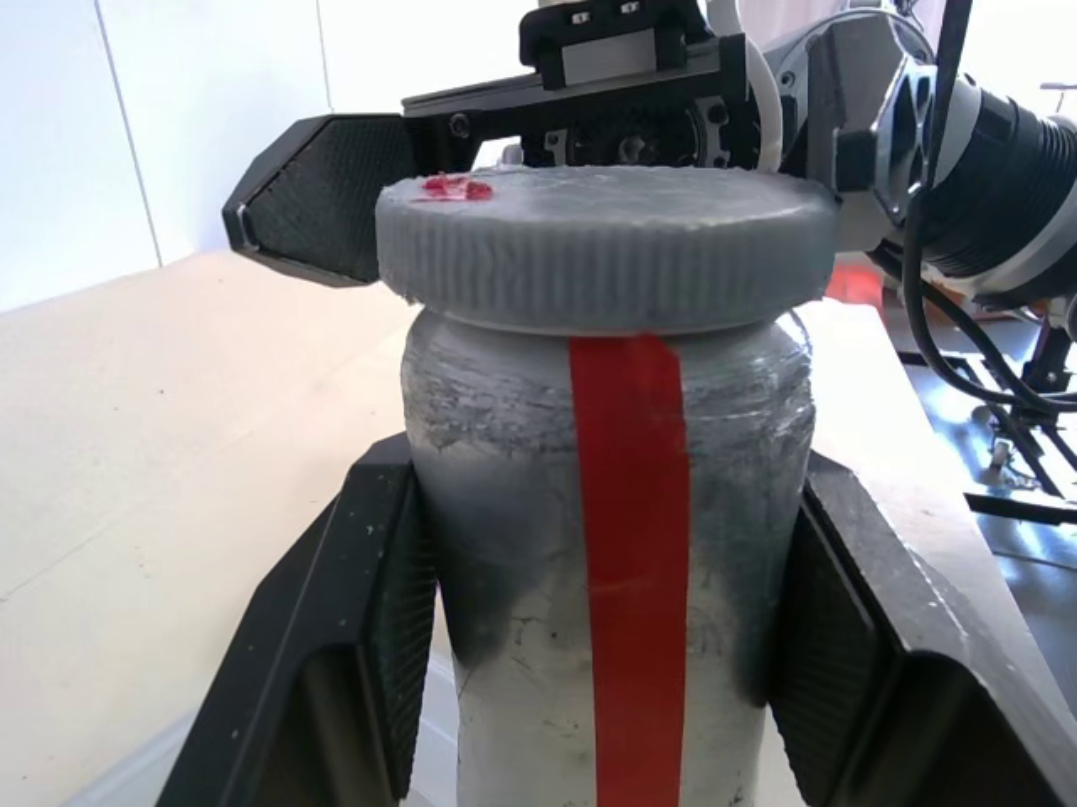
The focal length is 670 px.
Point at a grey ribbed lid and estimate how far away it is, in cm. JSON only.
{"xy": [569, 251], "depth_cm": 5.6}
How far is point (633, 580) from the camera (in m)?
0.065
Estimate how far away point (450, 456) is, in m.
0.067
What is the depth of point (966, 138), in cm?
21.4
